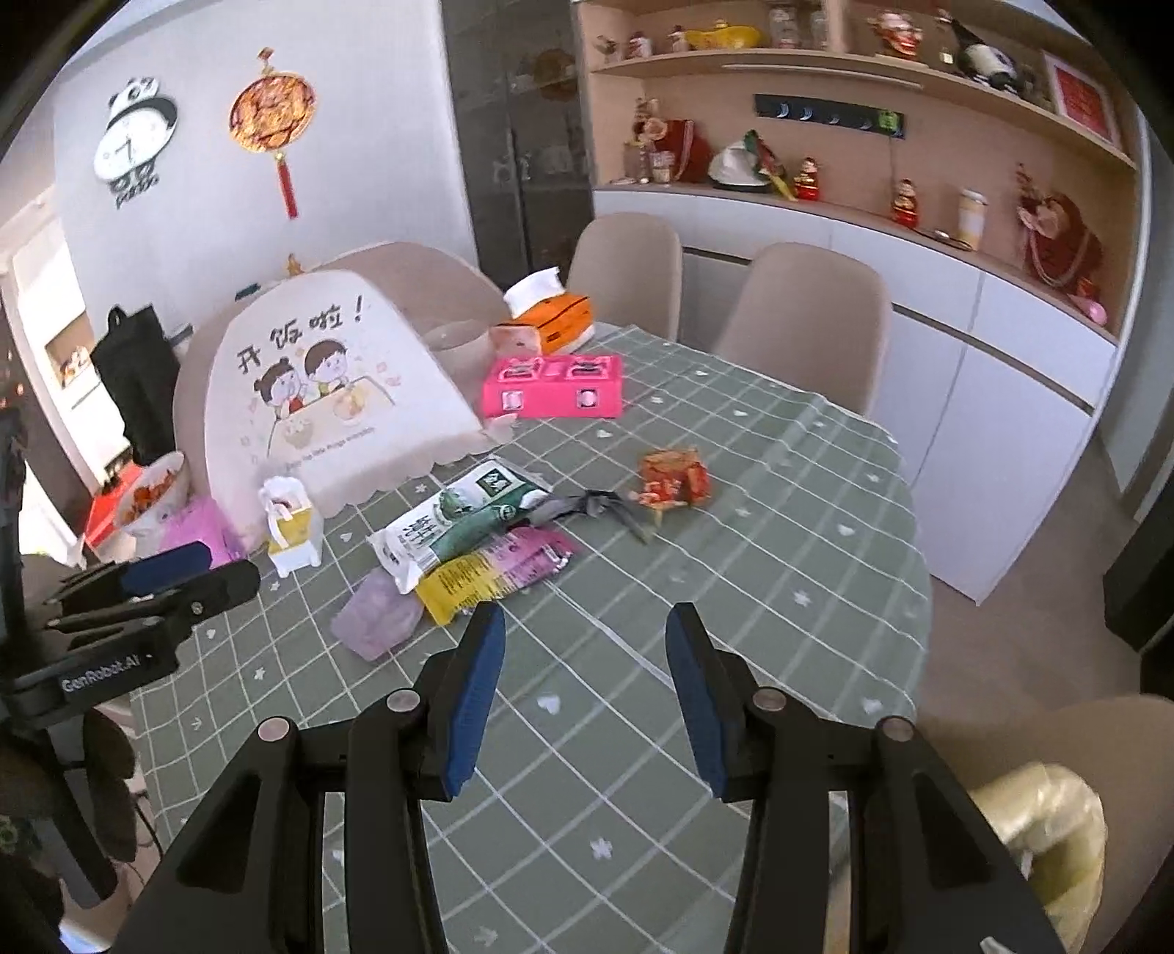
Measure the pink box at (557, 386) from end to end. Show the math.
Actual span ≈ 17.2 cm
Endpoints: (483, 386), (621, 386)
Span in pixels = 621 - 483 = 138 px
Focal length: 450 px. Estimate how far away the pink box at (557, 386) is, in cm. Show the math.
Depth = focal length * actual span / span in pixels = 450 * 17.2 / 138 = 56.1 cm
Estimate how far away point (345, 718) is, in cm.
28.4
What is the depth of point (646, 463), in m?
0.455
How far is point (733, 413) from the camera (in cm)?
52.7
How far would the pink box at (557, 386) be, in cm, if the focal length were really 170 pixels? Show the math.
Depth = focal length * actual span / span in pixels = 170 * 17.2 / 138 = 21.2 cm
